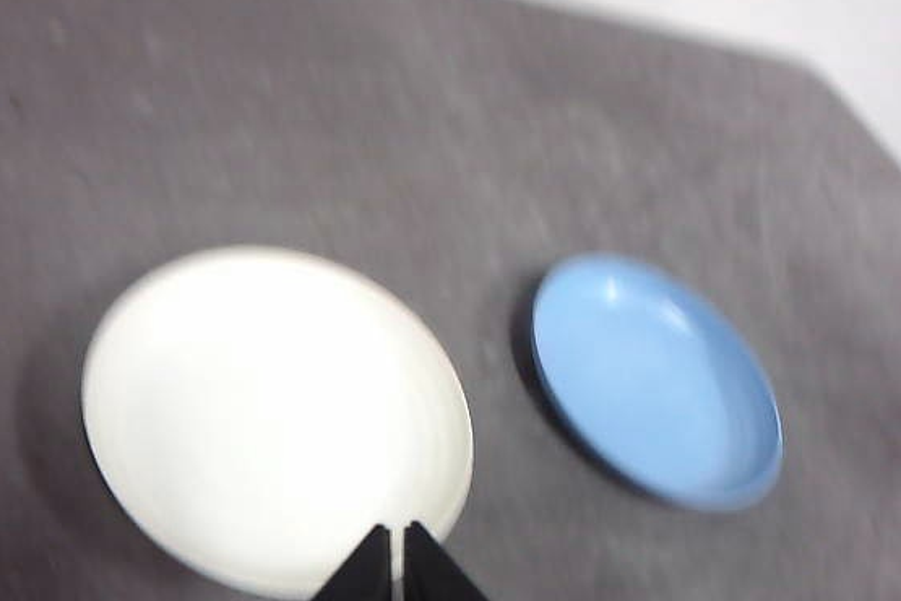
The side of the gripper that the white plate at (x=276, y=418) is on is the left.
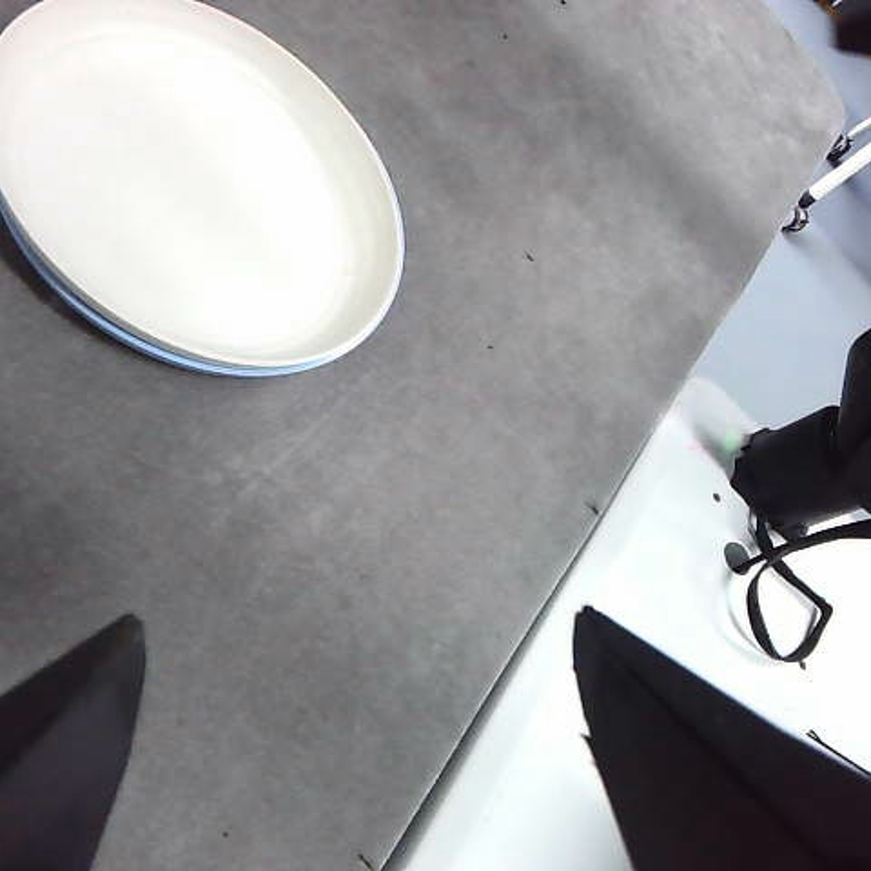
The side of the gripper that the white plate at (x=189, y=178) is on is the left.
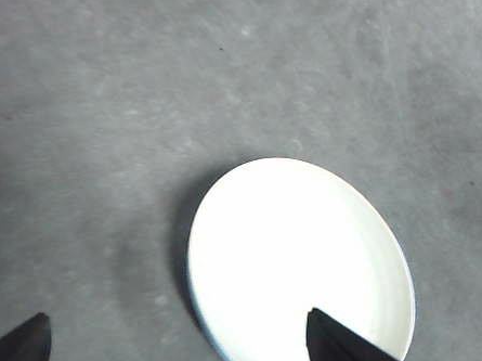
The side of the gripper that the white plate at (x=296, y=272) is on is the right.
